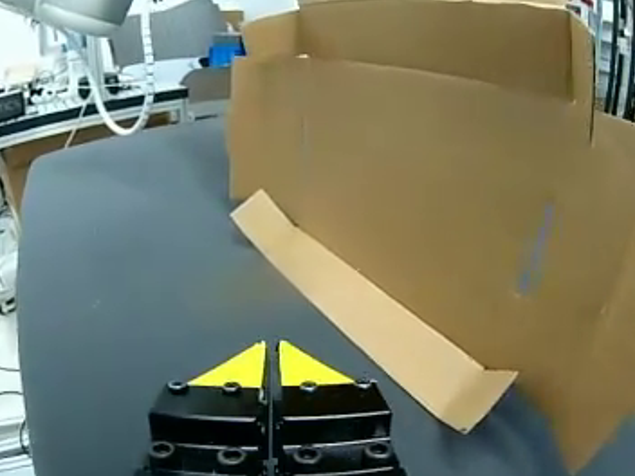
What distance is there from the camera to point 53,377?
0.172 m

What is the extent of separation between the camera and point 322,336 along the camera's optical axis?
0.757 ft

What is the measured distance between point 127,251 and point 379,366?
0.225 metres

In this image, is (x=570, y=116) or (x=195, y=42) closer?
(x=570, y=116)

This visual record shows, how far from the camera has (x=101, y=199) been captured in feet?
1.255

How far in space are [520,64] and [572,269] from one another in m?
0.086

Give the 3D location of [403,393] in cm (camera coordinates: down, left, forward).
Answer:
(8.6, -4.9, 19.4)

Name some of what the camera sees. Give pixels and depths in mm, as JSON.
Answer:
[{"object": "box", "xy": [471, 177], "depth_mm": 171}]

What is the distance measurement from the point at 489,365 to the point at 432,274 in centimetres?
6.3

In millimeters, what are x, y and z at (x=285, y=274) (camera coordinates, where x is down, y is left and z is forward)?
(28, 23, 283)

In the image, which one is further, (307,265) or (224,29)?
(224,29)

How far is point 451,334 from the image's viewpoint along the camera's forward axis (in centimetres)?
20.9

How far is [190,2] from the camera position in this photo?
8.579ft

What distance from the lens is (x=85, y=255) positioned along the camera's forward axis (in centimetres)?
28.4

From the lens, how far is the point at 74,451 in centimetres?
13.6

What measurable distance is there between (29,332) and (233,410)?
0.696 ft

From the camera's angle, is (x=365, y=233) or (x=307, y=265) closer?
(x=365, y=233)

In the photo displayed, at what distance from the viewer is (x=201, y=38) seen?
8.907 ft
